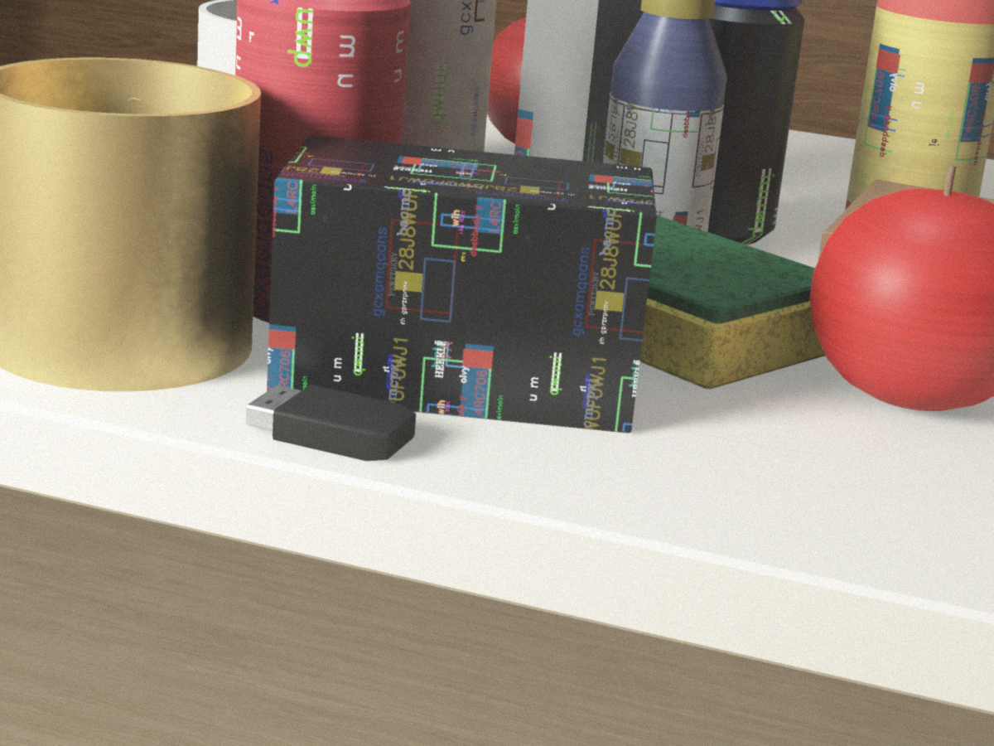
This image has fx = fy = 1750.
the bottle at pixel (670, 106) farther than the plug at pixel (333, 421) by:
17.8 cm
distance from camera to the mug at pixel (126, 222):
55.0 cm
the bottle at pixel (670, 106) to the mug at pixel (126, 222) dist:
25.5 cm
more distant of the box at pixel (462, 281) / the spot at (598, 160):
the spot at (598, 160)
sensor-to-spot at (977, 65) distance:
78.2 cm
